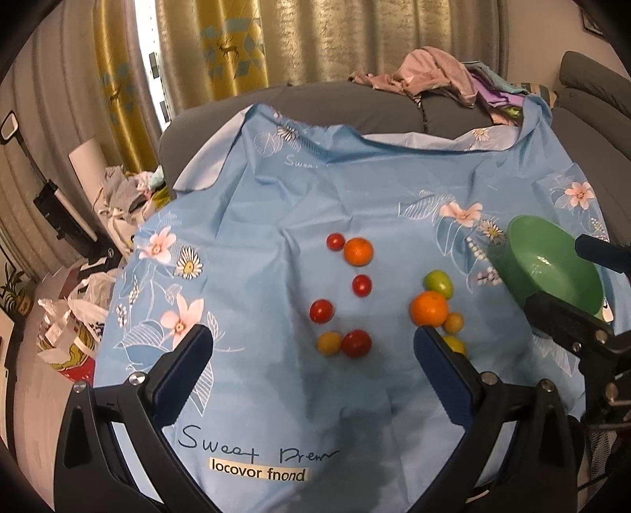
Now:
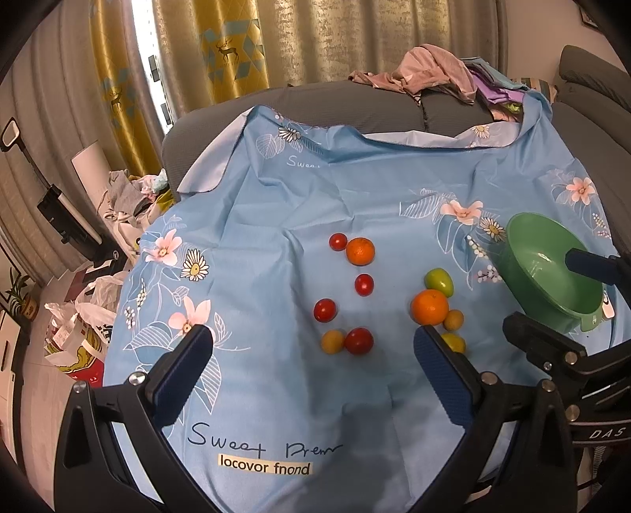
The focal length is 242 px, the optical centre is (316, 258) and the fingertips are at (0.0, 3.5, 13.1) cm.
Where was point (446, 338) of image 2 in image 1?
[446, 339]
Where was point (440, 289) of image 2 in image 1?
[439, 291]
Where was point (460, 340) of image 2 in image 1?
[460, 342]
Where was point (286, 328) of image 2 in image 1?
[281, 329]
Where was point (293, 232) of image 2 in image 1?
[289, 231]
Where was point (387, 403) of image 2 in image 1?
[386, 407]
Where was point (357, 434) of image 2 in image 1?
[355, 440]
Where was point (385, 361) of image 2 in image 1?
[383, 364]
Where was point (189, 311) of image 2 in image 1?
[182, 310]
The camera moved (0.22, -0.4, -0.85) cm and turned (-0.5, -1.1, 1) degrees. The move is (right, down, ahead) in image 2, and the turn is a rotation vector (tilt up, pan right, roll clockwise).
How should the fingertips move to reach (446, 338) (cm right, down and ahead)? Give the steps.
Same point in image 1: (446, 339)
Lens distortion: too large to triangulate
Estimated depth ≈ 22.2 cm
Right of the camera ≈ 14.0 cm
Down from the camera ≈ 8.6 cm
From the fingertips = (right, down, depth) - fingertips = (14.0, 8.6, 22.2) - (0.0, 3.5, 13.1) = (14.0, 5.1, 9.1) cm
Between the fingers? no
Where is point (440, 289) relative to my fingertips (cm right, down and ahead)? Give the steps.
Same point in image 1: (439, 291)
Lens distortion: too large to triangulate
Estimated depth ≈ 27.9 cm
Right of the camera ≈ 15.8 cm
Down from the camera ≈ 4.0 cm
From the fingertips = (right, down, depth) - fingertips = (15.8, 4.0, 27.9) - (0.0, 3.5, 13.1) = (15.8, 0.5, 14.8) cm
Between the fingers? no
